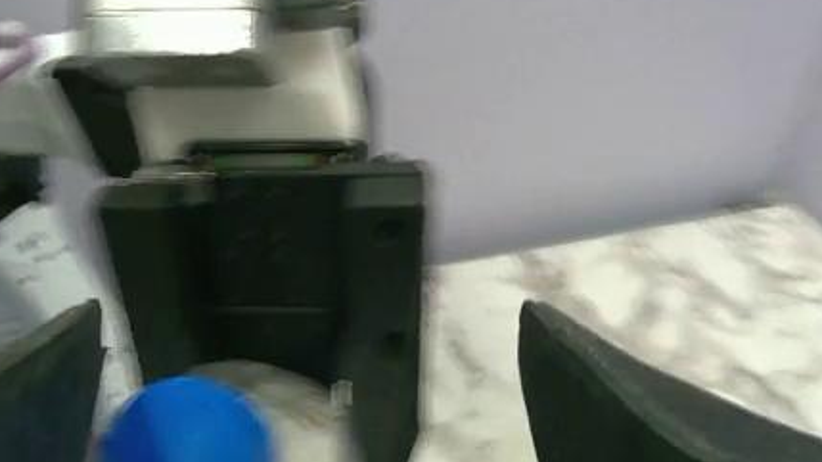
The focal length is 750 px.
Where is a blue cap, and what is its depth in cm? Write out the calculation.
Pixel: (186, 457)
Edges: (100, 458), (274, 458)
Apparent size = 274 - 100 = 174 px
Actual size ~ 3.4 cm
Distance from the camera = focal length * actual size / apparent size = 750 * 3.4 / 174 = 14.7 cm
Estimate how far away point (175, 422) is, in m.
0.140
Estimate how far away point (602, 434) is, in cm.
10.0
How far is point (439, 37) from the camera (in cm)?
76.2
